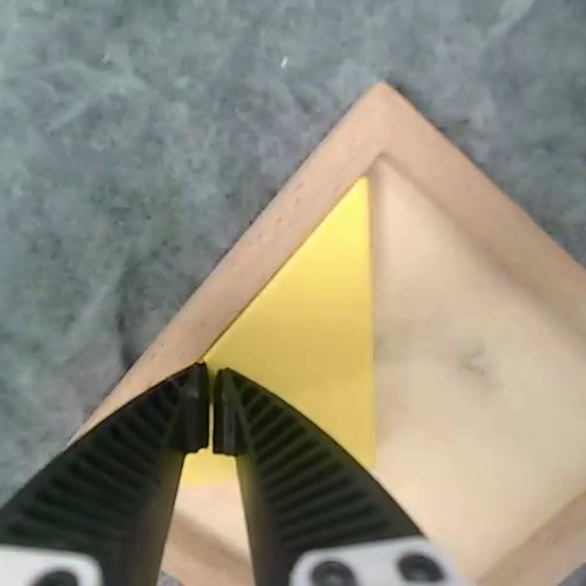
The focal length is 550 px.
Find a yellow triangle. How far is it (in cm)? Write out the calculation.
Location: (300, 341)
Endpoints: (231, 325), (372, 322)
Size in pixels = sqrt((372 - 231)**2 + (325 - 322)**2) = 141 px
True size ~ 3.4 cm
Depth = focal length * true size / size in pixels = 550 * 3.4 / 141 = 13.3 cm
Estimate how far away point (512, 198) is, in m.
0.128
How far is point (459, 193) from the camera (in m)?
0.127
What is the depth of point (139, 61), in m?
0.120
